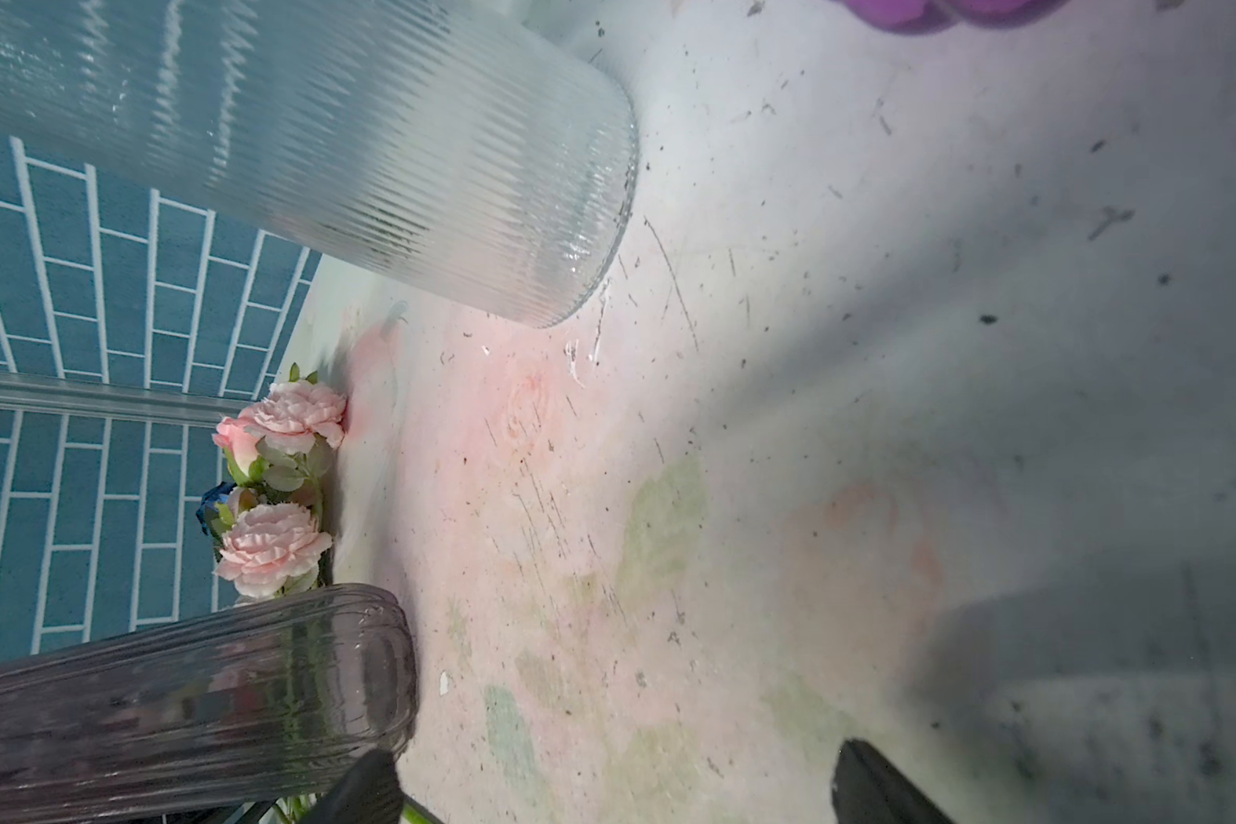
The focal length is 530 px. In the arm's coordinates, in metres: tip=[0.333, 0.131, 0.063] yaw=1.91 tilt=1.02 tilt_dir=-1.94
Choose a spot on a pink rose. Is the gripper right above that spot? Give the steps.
Pink rose: at (275, 543)
Spot straight below the gripper: (776, 706)
Offset right in the image ≈ -0.381 m
Offset up in the image ≈ 0.028 m
Image right, in the arm's axes = (cos(yaw), sin(yaw)) = (cos(1.91), sin(1.91)) = (-0.333, 0.943)
Image up, in the arm's axes = (-sin(yaw), cos(yaw)) = (-0.943, -0.333)
Move = offset right · image right + offset up · image up = -0.381 · (-0.333, 0.943) + 0.028 · (-0.943, -0.333) = (0.100, -0.369) m
New position = tip + move = (0.333, 0.131) + (0.100, -0.369) = (0.433, -0.238) m
Distance to move = √(0.100² + (-0.369)²) = 0.382 m
Lined up (within 0.02 m)? 0.382 ≥ 0.02, so no
